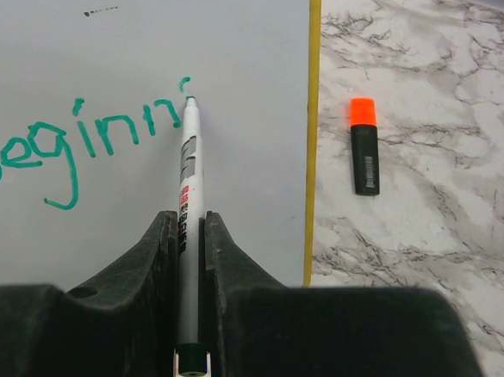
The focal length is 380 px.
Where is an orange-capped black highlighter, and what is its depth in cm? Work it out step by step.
Location: (364, 145)
Opposite edges: (361, 96), (367, 196)
Size in pixels = sqrt((367 - 361)**2 + (196 - 96)**2) = 100 px
Real size ~ 10.9 cm
Distance = focal length * real size / size in pixels = 380 * 10.9 / 100 = 41.4 cm
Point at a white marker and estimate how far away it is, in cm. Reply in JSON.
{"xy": [188, 179], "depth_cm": 15.5}
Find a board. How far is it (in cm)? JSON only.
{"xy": [97, 41], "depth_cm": 16.9}
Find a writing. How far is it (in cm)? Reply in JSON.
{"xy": [54, 145], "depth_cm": 19.0}
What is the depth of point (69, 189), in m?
0.20
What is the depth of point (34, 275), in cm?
22.9
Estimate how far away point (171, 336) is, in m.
0.11
